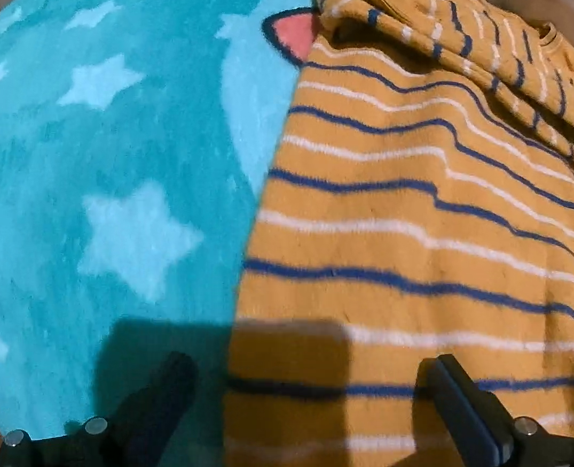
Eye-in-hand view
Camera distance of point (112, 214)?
about 133 mm
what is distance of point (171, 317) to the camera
about 118 mm
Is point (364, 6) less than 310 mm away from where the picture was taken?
yes
